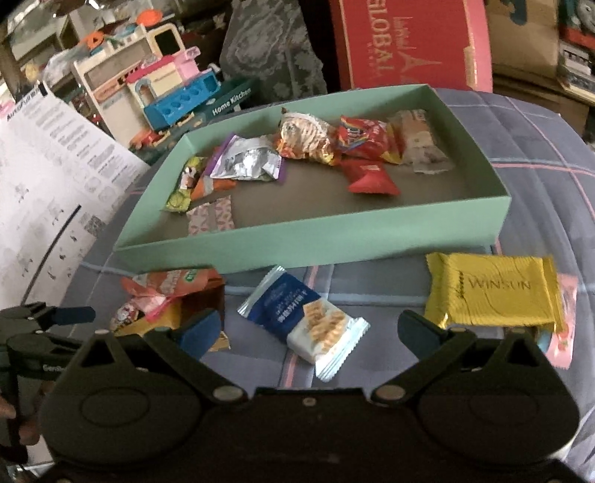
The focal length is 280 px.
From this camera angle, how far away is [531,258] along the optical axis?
0.164m

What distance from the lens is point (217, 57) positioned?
3.249ft

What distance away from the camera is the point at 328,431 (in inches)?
1.74

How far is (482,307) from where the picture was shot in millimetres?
157

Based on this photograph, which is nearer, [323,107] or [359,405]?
[359,405]

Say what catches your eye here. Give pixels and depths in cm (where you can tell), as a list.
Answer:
- yellow Winsun packet (495, 294): 16.0 cm
- checked cloth (528, 175): 23.7 cm
- blue-and-white cracker packet (305, 320): 19.8 cm
- pink wrapper (569, 321)

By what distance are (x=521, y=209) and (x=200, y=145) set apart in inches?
17.86

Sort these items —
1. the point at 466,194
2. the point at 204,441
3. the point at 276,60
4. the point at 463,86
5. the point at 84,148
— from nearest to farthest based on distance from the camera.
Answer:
the point at 204,441, the point at 466,194, the point at 463,86, the point at 84,148, the point at 276,60

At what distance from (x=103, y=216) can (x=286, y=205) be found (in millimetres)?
476

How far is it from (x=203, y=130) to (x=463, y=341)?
439mm

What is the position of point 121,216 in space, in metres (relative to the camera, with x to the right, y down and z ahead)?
(-0.332, -0.050, 0.408)

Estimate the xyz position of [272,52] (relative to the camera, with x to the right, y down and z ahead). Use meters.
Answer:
(-0.128, -0.694, 0.815)

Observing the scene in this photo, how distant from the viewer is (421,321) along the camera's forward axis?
0.099m

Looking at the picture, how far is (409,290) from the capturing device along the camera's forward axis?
0.204m

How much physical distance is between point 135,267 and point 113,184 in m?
0.417

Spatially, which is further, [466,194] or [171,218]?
[171,218]

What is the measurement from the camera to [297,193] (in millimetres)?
303

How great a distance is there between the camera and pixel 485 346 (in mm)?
68
